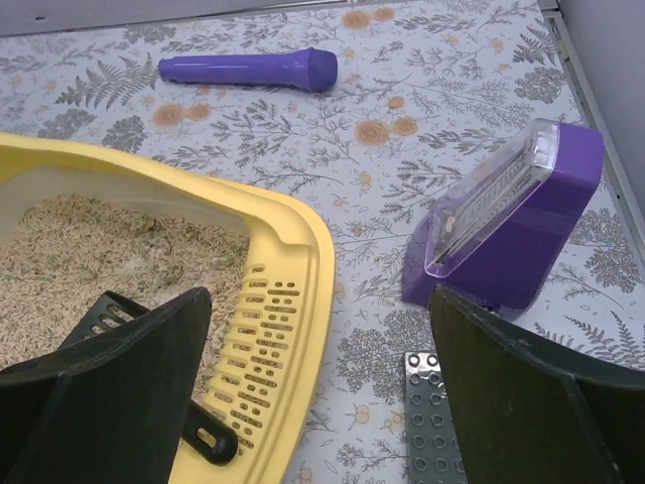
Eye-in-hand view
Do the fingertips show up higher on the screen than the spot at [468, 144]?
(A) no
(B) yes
A
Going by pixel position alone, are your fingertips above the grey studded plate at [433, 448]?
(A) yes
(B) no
A
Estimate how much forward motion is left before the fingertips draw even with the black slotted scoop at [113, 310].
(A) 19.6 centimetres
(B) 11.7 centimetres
B
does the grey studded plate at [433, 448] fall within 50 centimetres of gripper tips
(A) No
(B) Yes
B
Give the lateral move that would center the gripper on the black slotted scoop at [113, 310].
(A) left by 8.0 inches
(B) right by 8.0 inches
A
